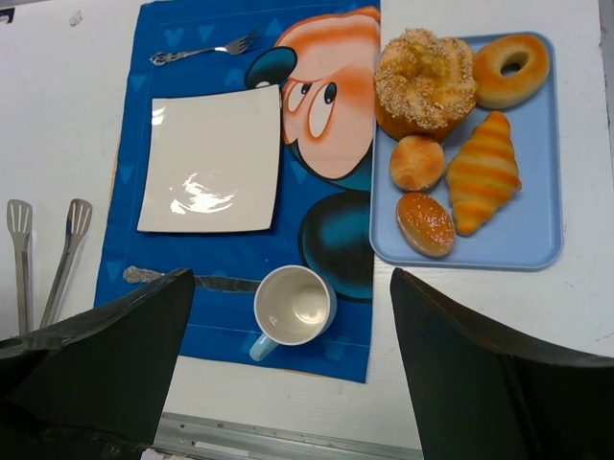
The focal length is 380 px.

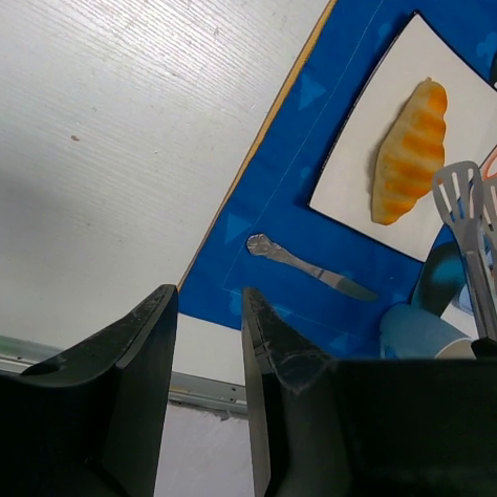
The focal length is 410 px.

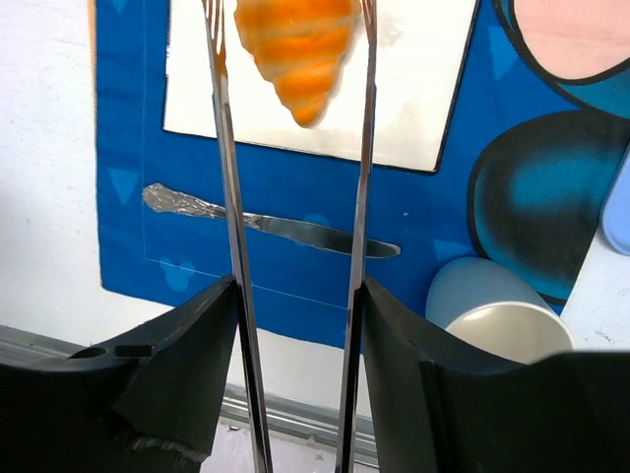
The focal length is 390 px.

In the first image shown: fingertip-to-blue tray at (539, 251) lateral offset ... 10.9 in to the right
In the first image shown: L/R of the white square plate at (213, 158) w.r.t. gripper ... Left
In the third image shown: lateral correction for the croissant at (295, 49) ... 0.3 in to the left
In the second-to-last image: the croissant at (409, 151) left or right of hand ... Right
